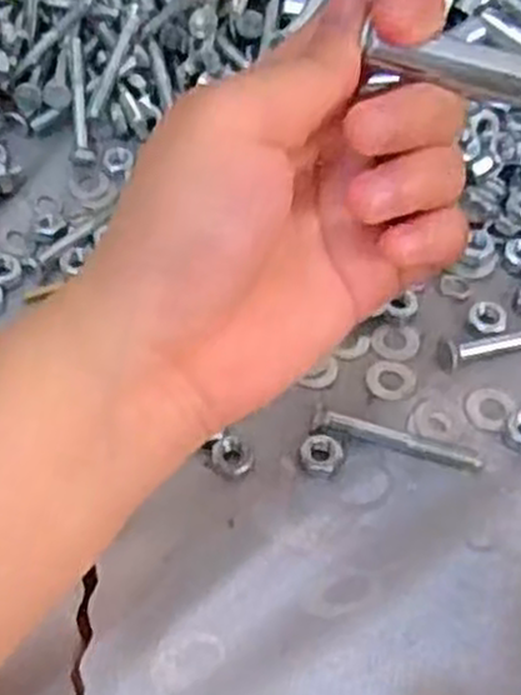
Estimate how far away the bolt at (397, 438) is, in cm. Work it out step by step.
Endpoints: (313, 419), (482, 461)
Physical span ~ 5.6 cm
Span in the image = sqrt((482 - 313)**2 + (461 - 419)**2) = 174 px
Focal length ~ 920 px
Distance from the camera = focal length * physical span / span in the image = 920 * 5.6 / 174 = 29.6 cm
